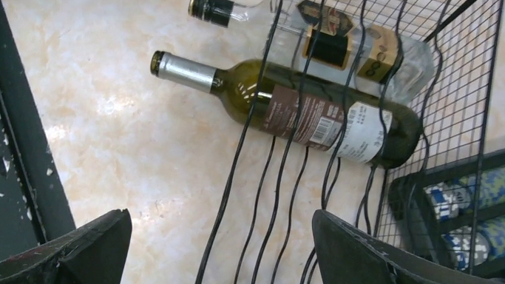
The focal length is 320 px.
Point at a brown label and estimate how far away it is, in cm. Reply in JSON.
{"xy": [378, 66], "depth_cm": 34.8}
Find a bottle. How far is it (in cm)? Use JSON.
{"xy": [230, 83], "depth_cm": 33.7}
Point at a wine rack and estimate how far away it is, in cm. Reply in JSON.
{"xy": [449, 19], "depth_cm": 35.4}
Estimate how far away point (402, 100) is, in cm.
37.7
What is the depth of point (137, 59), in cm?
40.6
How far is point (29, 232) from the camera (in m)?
0.353
